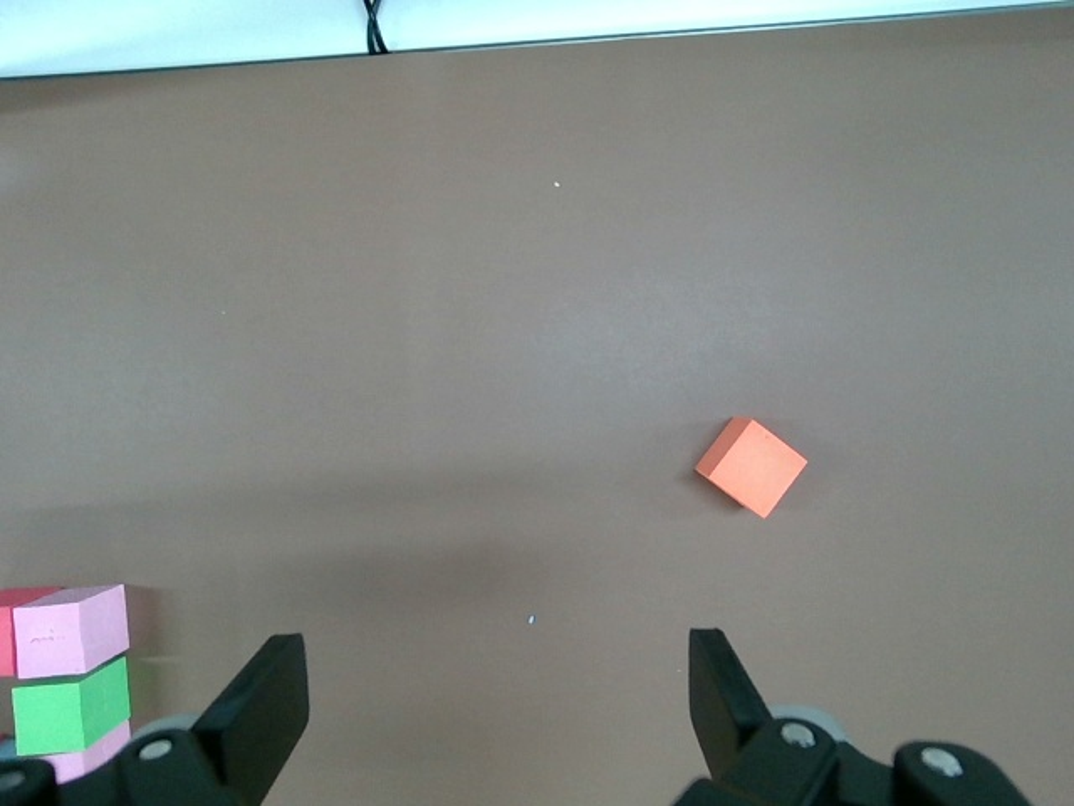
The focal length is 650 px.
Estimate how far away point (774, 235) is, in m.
0.60
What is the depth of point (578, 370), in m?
0.61
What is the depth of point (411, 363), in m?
0.61
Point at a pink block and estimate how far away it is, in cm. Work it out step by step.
Position in the image: (69, 630)
Edge pixels: (67, 590), (74, 674)
Span in the image = √((74 - 67)² + (674 - 590)²) = 84 px
Actual span ≈ 7.4 cm
Depth = focal length × actual span / span in the image = 650 × 7.4 / 84 = 57.3 cm
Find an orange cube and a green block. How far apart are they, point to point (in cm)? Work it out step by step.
Orange cube: at (747, 462), depth ≈ 54.4 cm
Green block: at (61, 712), depth ≈ 55.4 cm
Difference in the image plane ≈ 62.5 cm
Depth difference = 55.4 - 54.4 = 1.0 cm
Total distance = √(difference in the image plane² + depth difference²) = √(62.5² + 1.0²) = 62.5 cm
